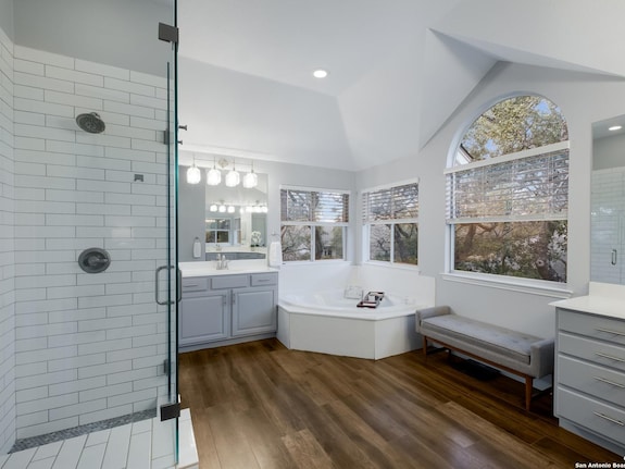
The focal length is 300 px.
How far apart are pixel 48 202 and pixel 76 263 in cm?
43

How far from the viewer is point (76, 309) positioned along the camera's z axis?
6.82 feet

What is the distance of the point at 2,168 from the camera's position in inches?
71.1

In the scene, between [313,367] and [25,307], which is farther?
[313,367]

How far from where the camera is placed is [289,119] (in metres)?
3.72

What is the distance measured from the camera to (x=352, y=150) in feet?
14.7

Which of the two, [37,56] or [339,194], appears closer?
[37,56]

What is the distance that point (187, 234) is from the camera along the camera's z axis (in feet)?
12.5

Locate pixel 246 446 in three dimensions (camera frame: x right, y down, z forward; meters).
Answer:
(-0.42, 1.34, 1.92)

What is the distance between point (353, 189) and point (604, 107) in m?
3.19

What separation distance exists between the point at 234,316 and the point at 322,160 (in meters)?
2.54

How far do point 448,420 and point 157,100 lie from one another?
3.14 m

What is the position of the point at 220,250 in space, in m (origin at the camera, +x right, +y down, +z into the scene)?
(-1.21, 0.22, 3.99)

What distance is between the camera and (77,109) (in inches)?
81.3

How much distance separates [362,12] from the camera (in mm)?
2236

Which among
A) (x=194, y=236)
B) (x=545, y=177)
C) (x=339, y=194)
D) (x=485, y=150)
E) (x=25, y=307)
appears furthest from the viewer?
(x=339, y=194)

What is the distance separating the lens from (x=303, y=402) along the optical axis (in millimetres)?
2388

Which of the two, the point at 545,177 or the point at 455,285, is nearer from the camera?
the point at 545,177

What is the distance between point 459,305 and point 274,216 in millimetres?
2619

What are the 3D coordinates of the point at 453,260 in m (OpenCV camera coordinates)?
(1.65, 0.30, 3.44)

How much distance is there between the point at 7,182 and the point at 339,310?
2.86 m

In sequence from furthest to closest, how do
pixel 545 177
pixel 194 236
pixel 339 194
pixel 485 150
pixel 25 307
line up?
pixel 339 194
pixel 194 236
pixel 485 150
pixel 545 177
pixel 25 307

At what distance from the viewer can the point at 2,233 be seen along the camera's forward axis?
1806mm
